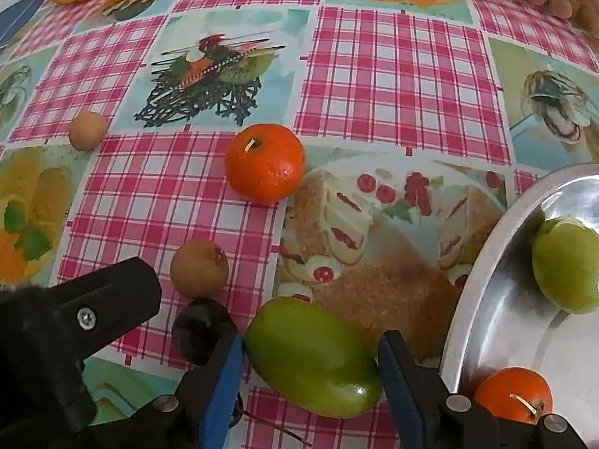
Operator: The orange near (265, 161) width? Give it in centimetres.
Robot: 3.5 centimetres
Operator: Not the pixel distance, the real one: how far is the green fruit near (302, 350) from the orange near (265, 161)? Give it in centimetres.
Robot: 7.8 centimetres
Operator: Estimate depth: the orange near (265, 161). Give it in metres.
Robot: 0.140 metres
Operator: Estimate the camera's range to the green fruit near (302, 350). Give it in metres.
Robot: 0.115 metres
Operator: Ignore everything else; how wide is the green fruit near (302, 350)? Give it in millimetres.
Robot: 36 millimetres
